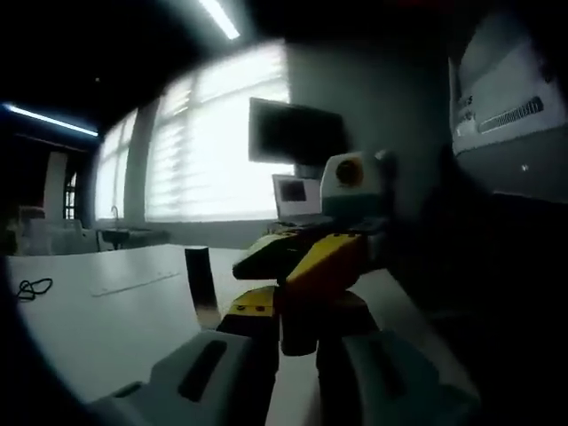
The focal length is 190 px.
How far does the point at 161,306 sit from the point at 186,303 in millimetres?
55

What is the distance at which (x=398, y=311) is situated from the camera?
228 mm

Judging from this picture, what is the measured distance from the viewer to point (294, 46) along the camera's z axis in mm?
1375

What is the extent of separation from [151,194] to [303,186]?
1.734 m

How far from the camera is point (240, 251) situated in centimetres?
88.3

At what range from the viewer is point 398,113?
1.103m

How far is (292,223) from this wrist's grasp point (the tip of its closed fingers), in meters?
0.856

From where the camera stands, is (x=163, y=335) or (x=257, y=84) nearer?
(x=163, y=335)

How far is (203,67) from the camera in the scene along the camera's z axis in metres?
1.627

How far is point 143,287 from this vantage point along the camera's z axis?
1.049ft

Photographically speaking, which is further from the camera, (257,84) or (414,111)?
(257,84)

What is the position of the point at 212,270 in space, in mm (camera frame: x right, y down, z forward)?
(-250, 204, 543)

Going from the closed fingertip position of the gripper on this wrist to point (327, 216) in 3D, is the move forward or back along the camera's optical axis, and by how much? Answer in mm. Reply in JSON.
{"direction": "forward", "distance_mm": 78}

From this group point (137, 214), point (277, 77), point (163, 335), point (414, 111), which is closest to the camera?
point (163, 335)

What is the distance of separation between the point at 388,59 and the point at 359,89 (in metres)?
0.513

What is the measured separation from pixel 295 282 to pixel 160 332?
26.3cm

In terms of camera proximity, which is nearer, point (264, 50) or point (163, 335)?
point (163, 335)

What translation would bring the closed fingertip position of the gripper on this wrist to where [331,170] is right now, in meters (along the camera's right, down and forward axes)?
(0.046, -0.088, 0.072)

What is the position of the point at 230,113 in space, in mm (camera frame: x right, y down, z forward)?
(-543, -835, 1484)

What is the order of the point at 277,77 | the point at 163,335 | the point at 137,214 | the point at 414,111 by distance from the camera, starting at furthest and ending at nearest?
the point at 137,214 → the point at 277,77 → the point at 414,111 → the point at 163,335

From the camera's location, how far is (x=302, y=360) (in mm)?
159

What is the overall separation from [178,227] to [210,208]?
45.0cm

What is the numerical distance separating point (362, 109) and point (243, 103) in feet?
3.291

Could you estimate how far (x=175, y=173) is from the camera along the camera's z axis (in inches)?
63.19

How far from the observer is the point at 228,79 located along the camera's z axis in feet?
4.991

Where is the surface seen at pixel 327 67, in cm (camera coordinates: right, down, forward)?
(31.7, -119.2, 127.0)

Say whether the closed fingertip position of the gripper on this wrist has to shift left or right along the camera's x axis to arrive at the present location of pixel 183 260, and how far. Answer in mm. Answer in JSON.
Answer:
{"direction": "left", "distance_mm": 428}
